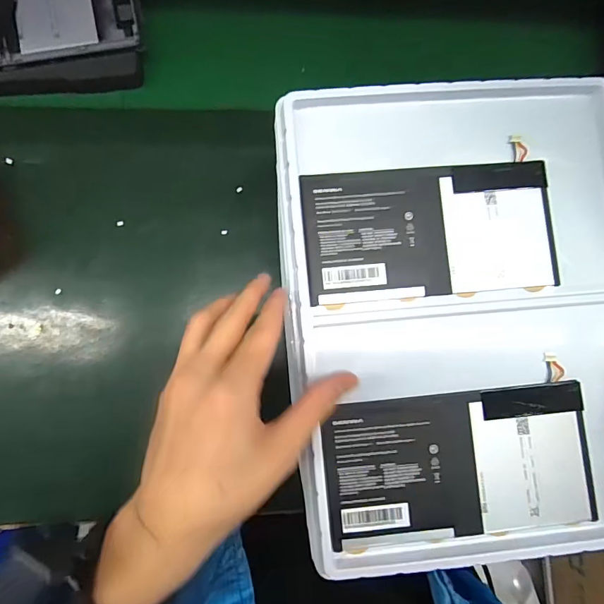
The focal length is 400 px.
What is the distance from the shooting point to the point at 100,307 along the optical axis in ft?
1.25

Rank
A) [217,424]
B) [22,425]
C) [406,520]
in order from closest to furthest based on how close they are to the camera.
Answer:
[217,424] → [406,520] → [22,425]

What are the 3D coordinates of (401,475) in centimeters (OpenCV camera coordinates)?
(6.5, 11.4, 26.3)

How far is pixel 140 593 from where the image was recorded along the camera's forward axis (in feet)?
0.70

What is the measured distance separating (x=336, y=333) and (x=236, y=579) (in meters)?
0.18

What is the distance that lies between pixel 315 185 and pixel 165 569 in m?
0.25

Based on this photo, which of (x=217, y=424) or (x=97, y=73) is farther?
(x=97, y=73)

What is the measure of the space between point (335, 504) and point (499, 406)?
12.7 cm

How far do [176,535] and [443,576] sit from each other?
21.5 cm

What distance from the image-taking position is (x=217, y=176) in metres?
0.41

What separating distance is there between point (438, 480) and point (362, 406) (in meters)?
0.07

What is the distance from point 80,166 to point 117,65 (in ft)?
0.36

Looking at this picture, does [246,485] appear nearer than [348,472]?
Yes

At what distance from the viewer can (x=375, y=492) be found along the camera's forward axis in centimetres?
26.1

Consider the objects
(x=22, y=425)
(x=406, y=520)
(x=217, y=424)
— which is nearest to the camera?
(x=217, y=424)

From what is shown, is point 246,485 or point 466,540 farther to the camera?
point 466,540

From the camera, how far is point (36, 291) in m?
0.38

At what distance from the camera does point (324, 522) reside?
0.25m

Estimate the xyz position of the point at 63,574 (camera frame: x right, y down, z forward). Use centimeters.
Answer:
(-12.0, 13.7, 20.2)

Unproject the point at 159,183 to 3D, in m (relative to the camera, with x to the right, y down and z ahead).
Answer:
(-0.142, -0.119, 0.402)

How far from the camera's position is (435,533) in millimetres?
266

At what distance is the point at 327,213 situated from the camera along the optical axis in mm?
279

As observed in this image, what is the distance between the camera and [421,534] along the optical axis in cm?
26.7
